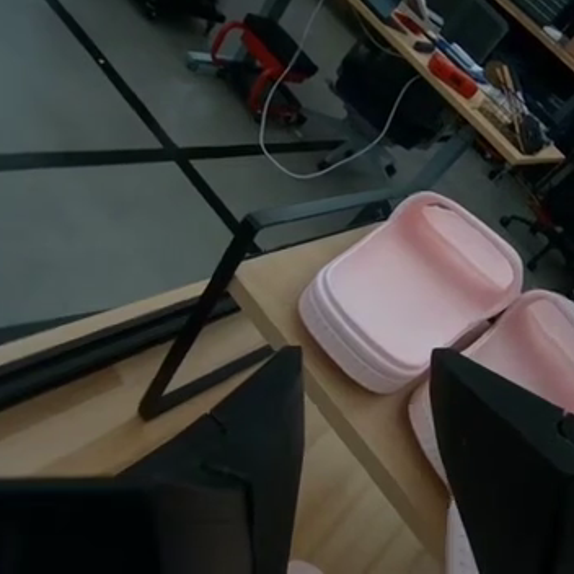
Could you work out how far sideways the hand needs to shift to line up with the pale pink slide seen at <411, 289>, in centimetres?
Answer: Right 5 cm.
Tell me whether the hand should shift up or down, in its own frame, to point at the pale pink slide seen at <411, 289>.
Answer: Down.
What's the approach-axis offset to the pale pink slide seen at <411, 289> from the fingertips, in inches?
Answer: About 8 in.
